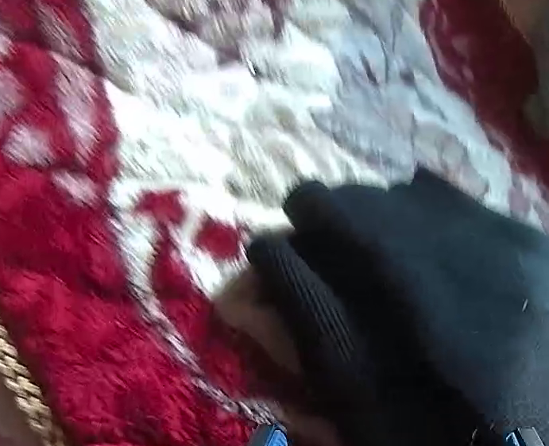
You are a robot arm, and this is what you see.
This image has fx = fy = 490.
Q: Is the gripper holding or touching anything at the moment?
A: I can't tell for sure, because only the tips of the gripper show at the bottom edge, close to a dark cloth item.
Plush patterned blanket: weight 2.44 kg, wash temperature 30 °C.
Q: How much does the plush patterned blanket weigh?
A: The plush patterned blanket weighs 2.44 kg.
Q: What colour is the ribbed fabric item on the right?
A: It is black.
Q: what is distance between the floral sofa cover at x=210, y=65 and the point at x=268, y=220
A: Roughly 4.0 in
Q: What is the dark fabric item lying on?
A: A plush patterned blanket
